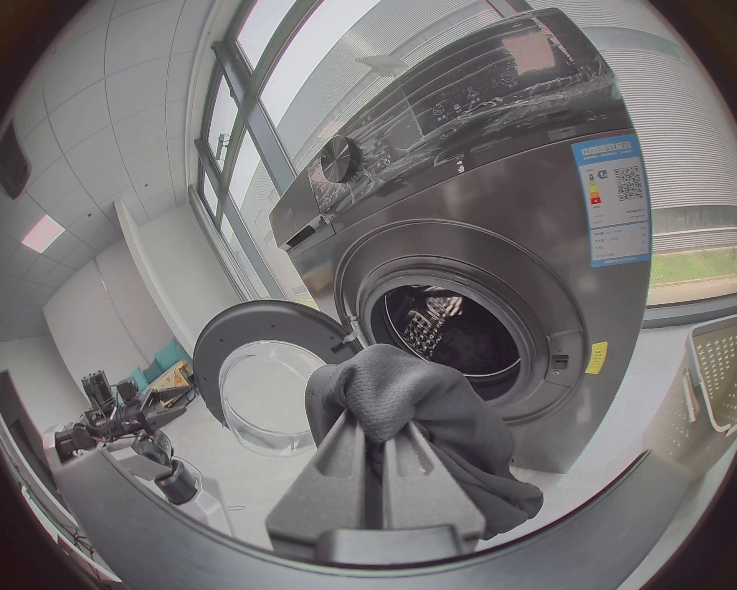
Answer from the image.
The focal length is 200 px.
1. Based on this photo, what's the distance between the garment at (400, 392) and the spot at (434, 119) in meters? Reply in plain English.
Straight-line distance, the garment at (400, 392) to the spot at (434, 119): 0.212 metres.
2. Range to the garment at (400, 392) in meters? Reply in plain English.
The garment at (400, 392) sits 0.073 metres from the camera.
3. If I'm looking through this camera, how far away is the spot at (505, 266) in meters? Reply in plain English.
Looking through the camera, the spot at (505, 266) is about 0.186 metres away.
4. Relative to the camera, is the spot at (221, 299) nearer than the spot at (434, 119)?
no
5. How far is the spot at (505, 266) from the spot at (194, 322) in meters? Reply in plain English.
The Euclidean distance from the spot at (505, 266) to the spot at (194, 322) measures 3.836 metres.
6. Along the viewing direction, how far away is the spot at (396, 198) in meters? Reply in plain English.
The camera is separated from the spot at (396, 198) by 0.213 metres.
